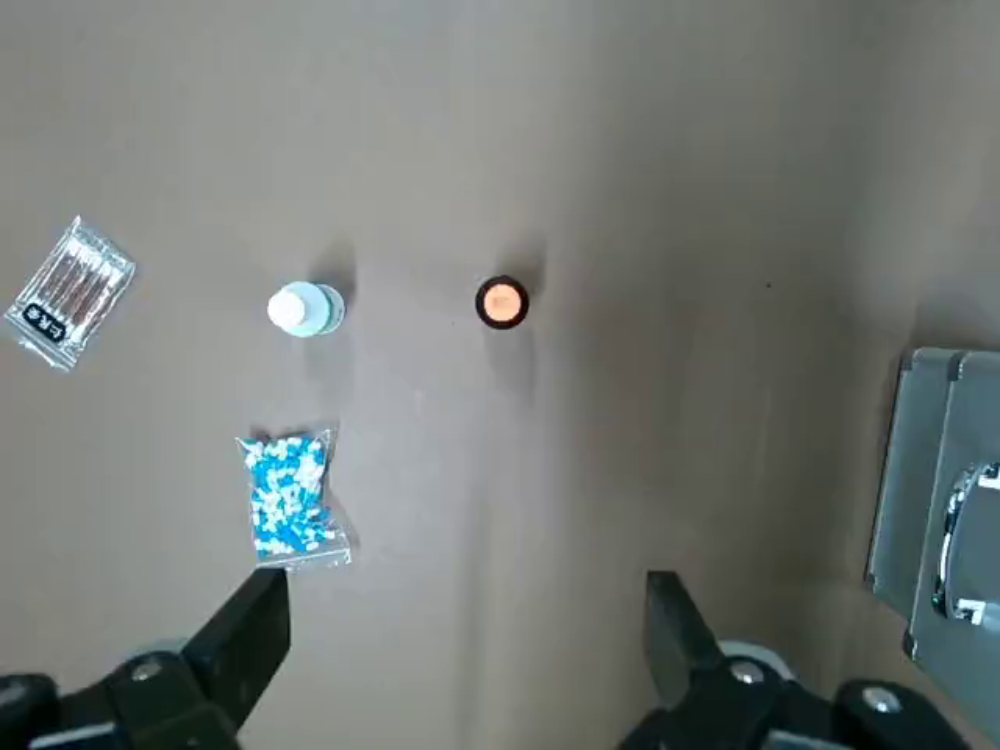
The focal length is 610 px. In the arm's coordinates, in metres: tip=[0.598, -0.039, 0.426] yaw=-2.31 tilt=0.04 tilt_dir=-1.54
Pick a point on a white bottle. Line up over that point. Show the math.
White bottle: pixel (303, 308)
Going straight down, the gripper lands at: (487, 394)
Error right in the picture: about -0.143 m
Error up in the picture: about 0.078 m
Picture right, in the arm's axes = (cos(yaw), sin(yaw)) = (cos(-2.31), sin(-2.31)) = (-0.674, -0.739)
Picture up, in the arm's axes = (-sin(yaw), cos(yaw)) = (0.739, -0.674)
Move = error right * picture right + error up * picture up = -0.143 * (-0.674, -0.739) + 0.078 * (0.739, -0.674) = (0.154, 0.053) m
Goal = tip + move = (0.598, -0.039) + (0.154, 0.053) = (0.752, 0.014) m
Length of the move = sqrt(0.154^2 + 0.053^2) = 0.163 m
Lined up to begin with (within 0.02 m)? 0.163 >= 0.02, so no
